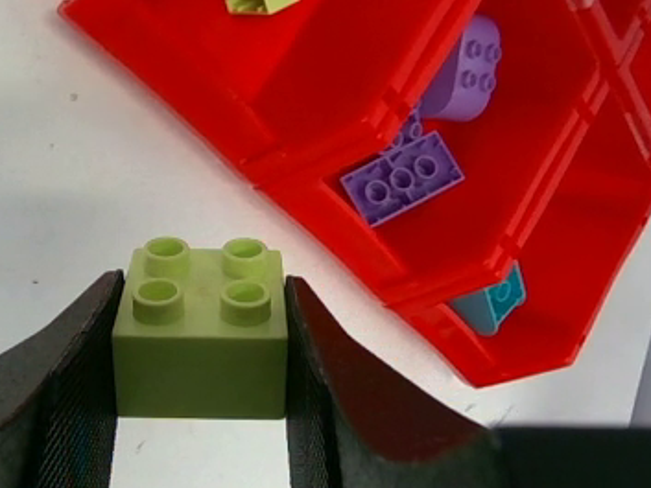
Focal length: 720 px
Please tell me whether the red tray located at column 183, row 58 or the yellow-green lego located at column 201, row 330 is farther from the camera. red tray
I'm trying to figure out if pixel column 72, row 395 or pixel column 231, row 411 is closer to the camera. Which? pixel column 72, row 395
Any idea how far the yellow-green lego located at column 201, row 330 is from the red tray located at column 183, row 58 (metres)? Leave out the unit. 0.179
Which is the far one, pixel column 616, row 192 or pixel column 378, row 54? pixel column 616, row 192
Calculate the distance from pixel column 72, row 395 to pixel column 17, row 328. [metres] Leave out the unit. 0.231
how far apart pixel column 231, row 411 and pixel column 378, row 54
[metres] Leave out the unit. 0.221
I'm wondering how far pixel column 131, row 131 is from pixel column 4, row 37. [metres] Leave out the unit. 0.069
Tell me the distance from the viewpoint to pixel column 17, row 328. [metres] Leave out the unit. 0.301
